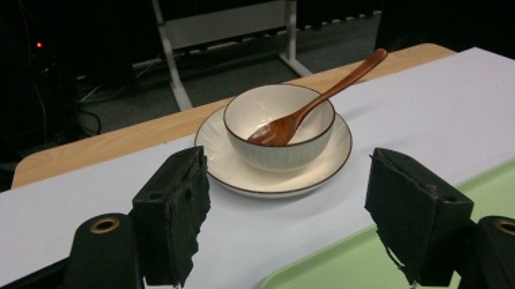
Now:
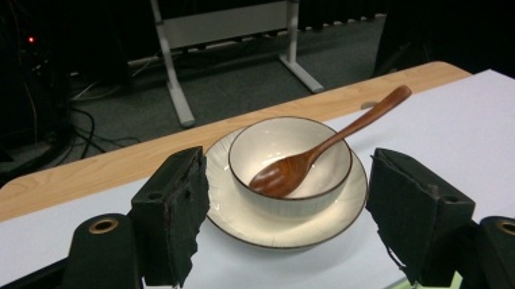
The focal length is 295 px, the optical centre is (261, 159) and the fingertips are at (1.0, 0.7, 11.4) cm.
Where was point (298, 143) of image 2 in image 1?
[287, 107]
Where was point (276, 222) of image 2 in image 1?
[268, 174]
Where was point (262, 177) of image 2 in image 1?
[256, 136]
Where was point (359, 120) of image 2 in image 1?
[341, 82]
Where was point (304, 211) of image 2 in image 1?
[293, 158]
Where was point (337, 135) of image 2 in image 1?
[322, 96]
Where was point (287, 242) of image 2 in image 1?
[279, 189]
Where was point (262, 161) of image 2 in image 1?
[256, 125]
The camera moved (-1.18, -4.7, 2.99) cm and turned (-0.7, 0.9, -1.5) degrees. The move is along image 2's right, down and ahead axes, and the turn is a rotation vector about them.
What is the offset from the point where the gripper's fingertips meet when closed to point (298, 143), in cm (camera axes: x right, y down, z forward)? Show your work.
In image 1: (287, 107)
Lens distortion: small
With the camera's turn undone = (287, 107) rotated by (0.7, -0.9, 1.5) degrees = (284, 104)
Parallax in y = 104 − 143 = -39 px
Pixels from centre = 104 − 159 = -55 px
Depth = (focal length × move down − pixels from centre × move ahead) ÷ parallax = (295 × (-4.7) − (-55) × 2.99) ÷ (-39) = (-1386.5 − (-164.45)) ÷ (-39) = -1222.05 ÷ (-39) = 31.3 cm
Right of the camera = (x − centre x) × depth ÷ focal length = (298 − 261) × 31.3 ÷ 295 = 3.9 cm
Down from the camera = (y − centre y) × depth ÷ focal length = (143 − 159) × 31.3 ÷ 295 = -1.7 cm
From the fingertips = (right, down, depth) − fingertips = (3.9, -1.7, 31.3) − (1.0, 0.7, 11.4) = (2.9, -2.4, 19.9) cm
Between the fingers? no
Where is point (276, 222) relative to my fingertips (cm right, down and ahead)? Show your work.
In image 1: (268, 174)
Lens distortion: small
With the camera's turn undone = (268, 174) rotated by (0.7, -0.9, 1.5) degrees = (263, 171)
Parallax in y = 171 − 222 = -51 px
Pixels from centre = 171 − 159 = 12 px
Depth = (focal length × move down − pixels from centre × move ahead) ÷ parallax = (295 × (-4.7) − 12 × 2.99) ÷ (-51) = (-1386.5 − 35.88) ÷ (-51) = -1422.38 ÷ (-51) = 27.9 cm
Right of the camera = (x − centre x) × depth ÷ focal length = (276 − 261) × 27.9 ÷ 295 = 1.4 cm
Down from the camera = (y − centre y) × depth ÷ focal length = (222 − 159) × 27.9 ÷ 295 = 6.0 cm
From the fingertips = (right, down, depth) − fingertips = (1.4, 6.0, 27.9) − (1.0, 0.7, 11.4) = (0.4, 5.3, 16.5) cm
Between the fingers? no
